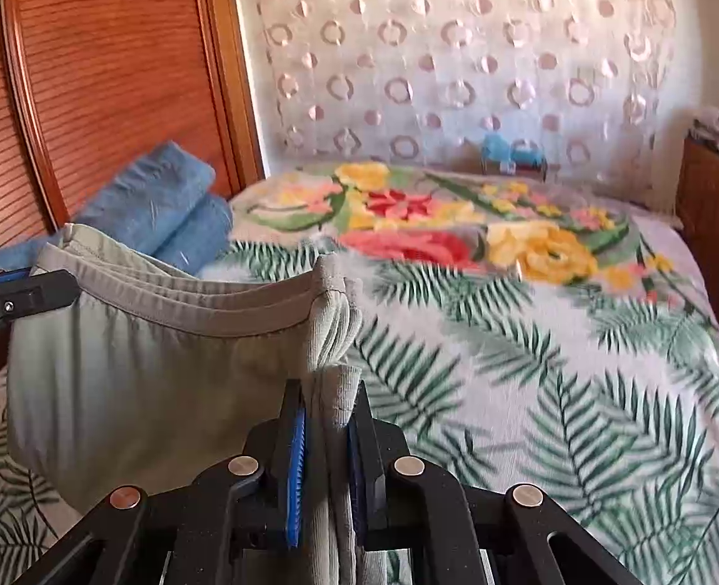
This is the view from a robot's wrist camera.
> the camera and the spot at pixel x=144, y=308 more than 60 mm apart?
Yes.
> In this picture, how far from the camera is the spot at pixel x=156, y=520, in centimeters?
~5.8 cm.
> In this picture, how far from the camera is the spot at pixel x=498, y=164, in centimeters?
~167.8 cm.
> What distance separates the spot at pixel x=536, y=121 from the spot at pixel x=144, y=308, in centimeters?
~194.9 cm.
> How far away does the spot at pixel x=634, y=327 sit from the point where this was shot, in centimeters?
~29.0 cm.
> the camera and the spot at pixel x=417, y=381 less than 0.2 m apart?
No.
